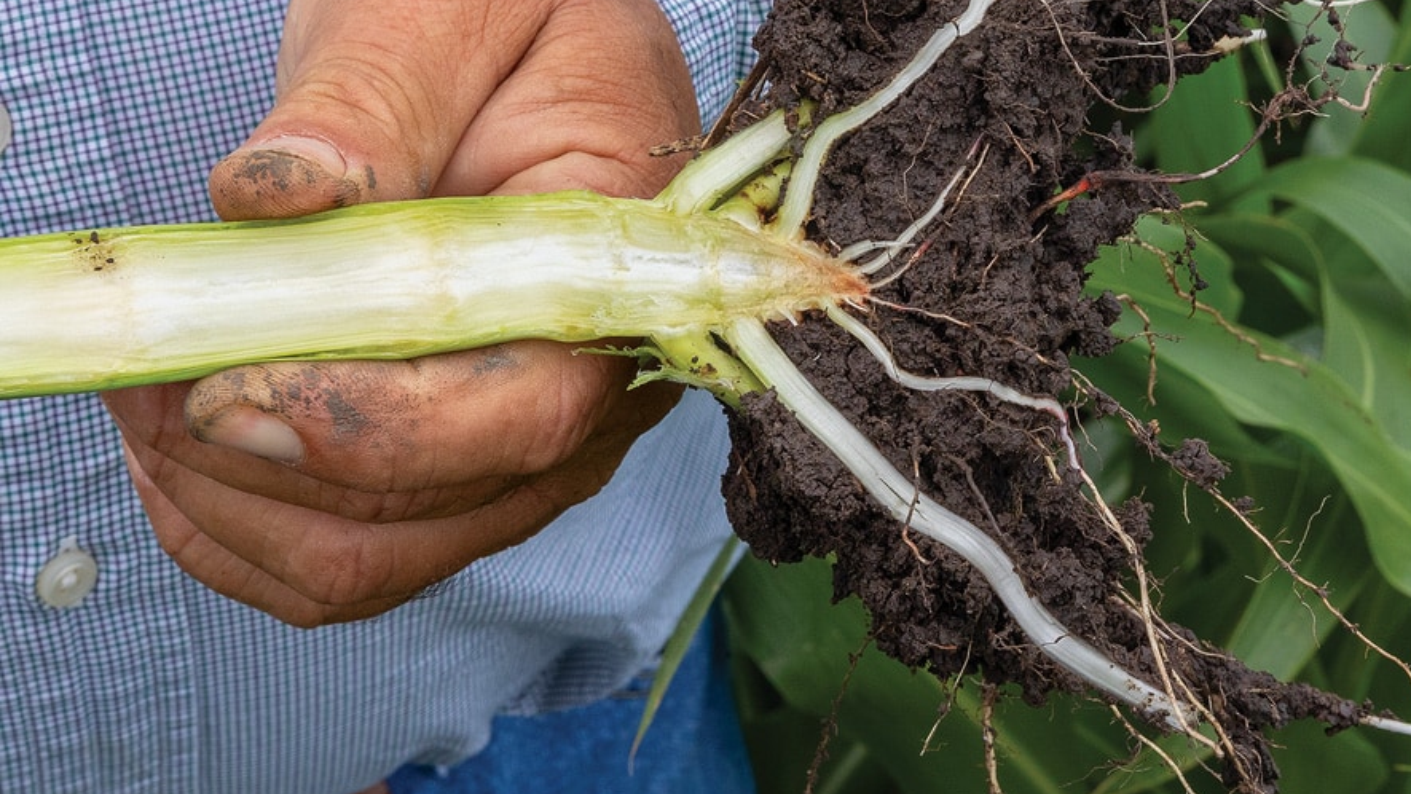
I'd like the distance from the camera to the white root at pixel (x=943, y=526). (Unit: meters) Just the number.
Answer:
0.33
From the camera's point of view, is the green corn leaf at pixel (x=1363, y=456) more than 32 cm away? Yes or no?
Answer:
yes
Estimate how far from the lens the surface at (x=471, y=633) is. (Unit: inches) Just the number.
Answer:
17
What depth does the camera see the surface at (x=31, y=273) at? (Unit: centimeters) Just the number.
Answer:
31
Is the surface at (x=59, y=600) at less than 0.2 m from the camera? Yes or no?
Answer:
no
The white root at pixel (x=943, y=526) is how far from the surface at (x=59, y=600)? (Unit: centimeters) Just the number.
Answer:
18
